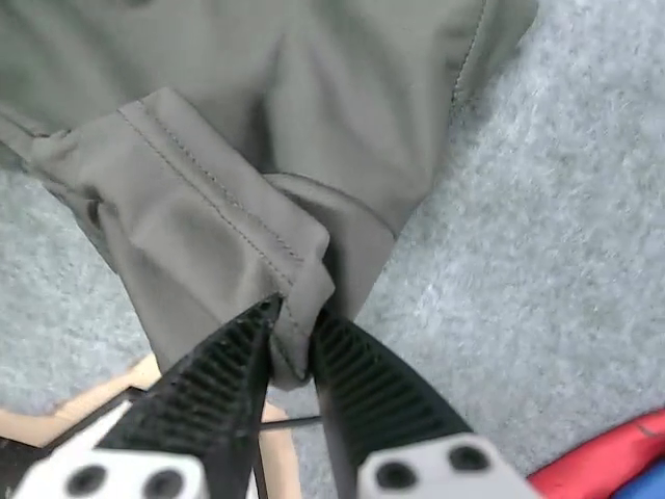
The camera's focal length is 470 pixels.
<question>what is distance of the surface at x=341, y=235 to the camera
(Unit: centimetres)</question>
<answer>The depth at the surface at x=341, y=235 is 17.9 centimeters.</answer>
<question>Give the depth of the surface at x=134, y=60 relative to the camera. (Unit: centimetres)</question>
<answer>Looking through the camera, the surface at x=134, y=60 is about 18.6 centimeters away.</answer>
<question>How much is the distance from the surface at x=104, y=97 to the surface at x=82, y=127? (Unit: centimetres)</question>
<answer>The distance separating the surface at x=104, y=97 and the surface at x=82, y=127 is roughly 1.5 centimeters.</answer>
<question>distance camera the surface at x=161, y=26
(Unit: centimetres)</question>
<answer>From the viewpoint of this photo, the surface at x=161, y=26 is 18.3 centimeters away.</answer>
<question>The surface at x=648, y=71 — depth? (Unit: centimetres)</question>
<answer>Relative to the camera, the surface at x=648, y=71 sits at a depth of 20.1 centimeters.</answer>
